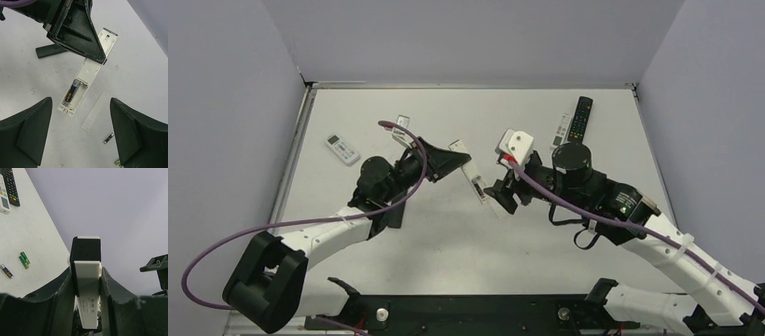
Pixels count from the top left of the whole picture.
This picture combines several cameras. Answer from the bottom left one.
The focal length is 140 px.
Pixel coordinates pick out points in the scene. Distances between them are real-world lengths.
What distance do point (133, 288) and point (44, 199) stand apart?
68.3 centimetres

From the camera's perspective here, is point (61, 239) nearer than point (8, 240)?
No

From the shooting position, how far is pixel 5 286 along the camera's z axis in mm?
363

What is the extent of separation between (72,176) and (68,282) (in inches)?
28.40

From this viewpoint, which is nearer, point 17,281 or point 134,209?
point 17,281

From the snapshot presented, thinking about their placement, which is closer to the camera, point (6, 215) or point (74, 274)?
point (74, 274)

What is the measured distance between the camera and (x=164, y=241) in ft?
2.272

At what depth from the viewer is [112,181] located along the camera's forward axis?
0.668m

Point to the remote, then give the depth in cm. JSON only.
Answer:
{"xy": [86, 272], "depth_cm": 11.0}

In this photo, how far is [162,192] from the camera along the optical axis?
0.639 m

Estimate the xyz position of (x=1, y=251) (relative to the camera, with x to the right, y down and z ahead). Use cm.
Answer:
(-22.2, -0.3, 39.6)

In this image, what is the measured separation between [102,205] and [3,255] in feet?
1.633

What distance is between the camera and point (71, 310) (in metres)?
0.114

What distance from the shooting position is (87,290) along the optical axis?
0.129 meters

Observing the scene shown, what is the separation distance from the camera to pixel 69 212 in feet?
2.456

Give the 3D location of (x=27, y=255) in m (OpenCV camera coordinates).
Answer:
(-0.186, 0.010, 0.479)

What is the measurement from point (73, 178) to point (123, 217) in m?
0.310

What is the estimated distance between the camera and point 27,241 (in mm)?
507
